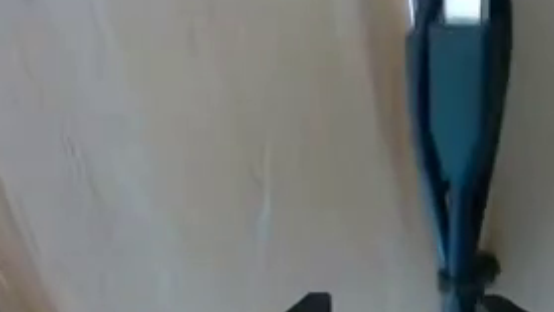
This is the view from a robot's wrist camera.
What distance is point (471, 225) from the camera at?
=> 13.1 centimetres.
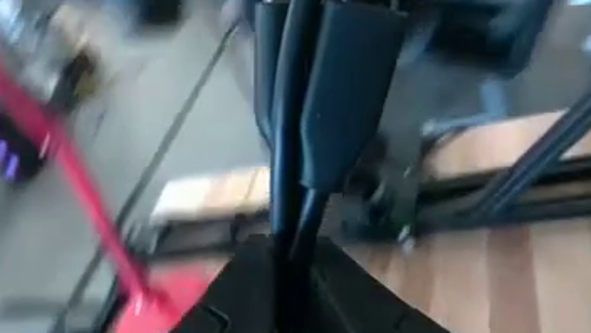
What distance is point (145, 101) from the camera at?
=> 390.1 centimetres.
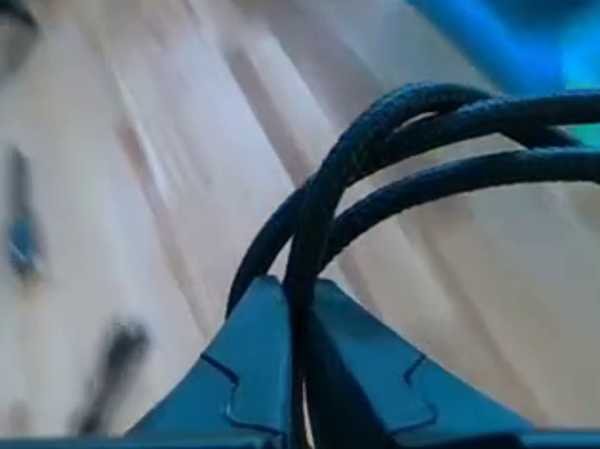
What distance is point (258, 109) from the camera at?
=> 46.6 centimetres.
